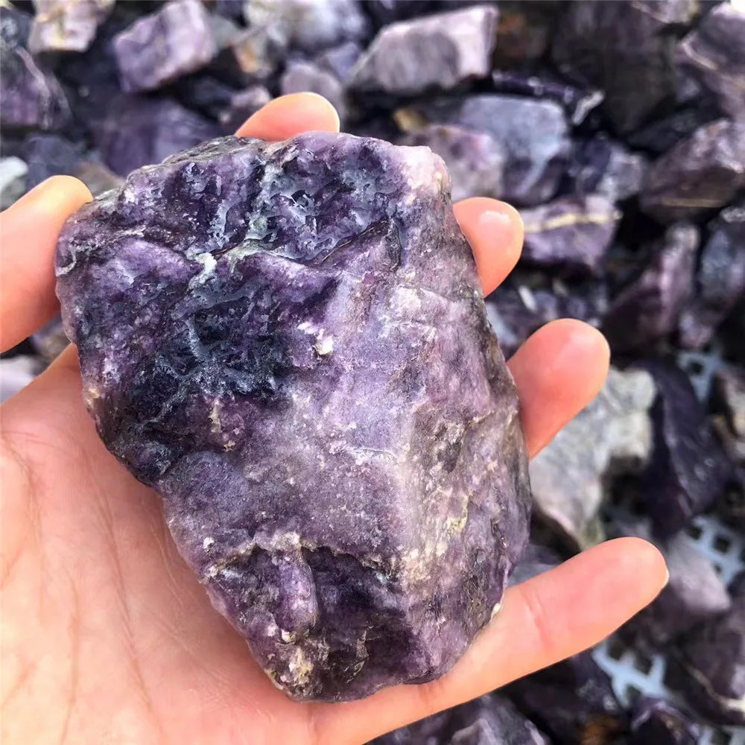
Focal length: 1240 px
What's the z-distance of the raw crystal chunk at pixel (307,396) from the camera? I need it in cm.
around 20.4cm
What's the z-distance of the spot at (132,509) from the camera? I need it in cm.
around 23.7cm
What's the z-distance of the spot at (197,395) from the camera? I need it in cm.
around 20.8cm
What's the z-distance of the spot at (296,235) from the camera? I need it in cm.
around 21.3cm
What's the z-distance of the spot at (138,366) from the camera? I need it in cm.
around 21.0cm
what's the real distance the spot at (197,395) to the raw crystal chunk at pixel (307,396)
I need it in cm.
around 1.9cm
